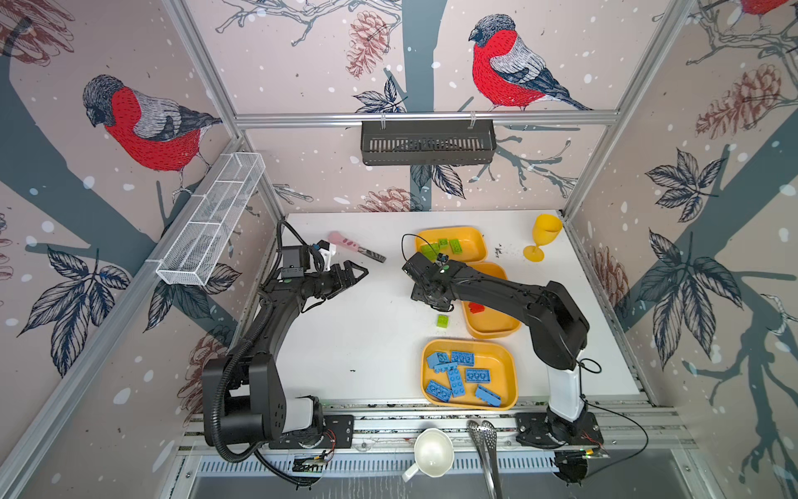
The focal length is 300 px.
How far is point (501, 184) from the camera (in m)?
1.20
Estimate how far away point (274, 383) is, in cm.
44.7
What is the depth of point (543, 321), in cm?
48.8
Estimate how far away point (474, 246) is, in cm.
114.2
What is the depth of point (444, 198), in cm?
125.2
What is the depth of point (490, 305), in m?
0.60
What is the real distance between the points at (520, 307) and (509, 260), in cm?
60.4
